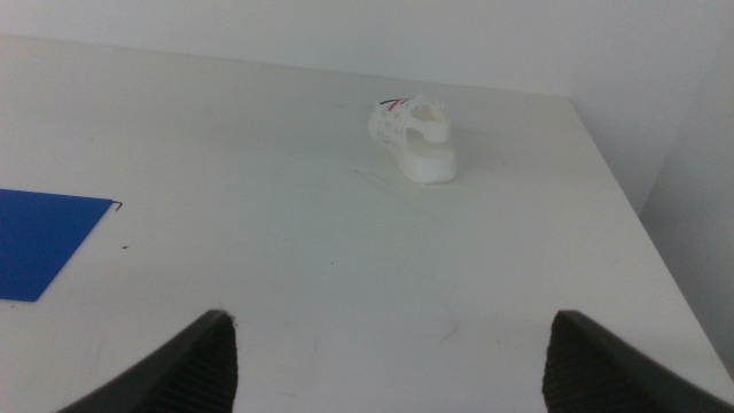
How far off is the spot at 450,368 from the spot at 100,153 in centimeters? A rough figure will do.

Approx. 34 centimetres

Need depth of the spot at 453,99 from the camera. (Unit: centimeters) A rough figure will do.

Approx. 60 centimetres

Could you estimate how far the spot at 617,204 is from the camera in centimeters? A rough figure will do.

Approx. 43 centimetres

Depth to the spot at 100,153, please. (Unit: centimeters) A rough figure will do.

Approx. 44 centimetres

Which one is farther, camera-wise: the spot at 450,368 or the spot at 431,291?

The spot at 431,291

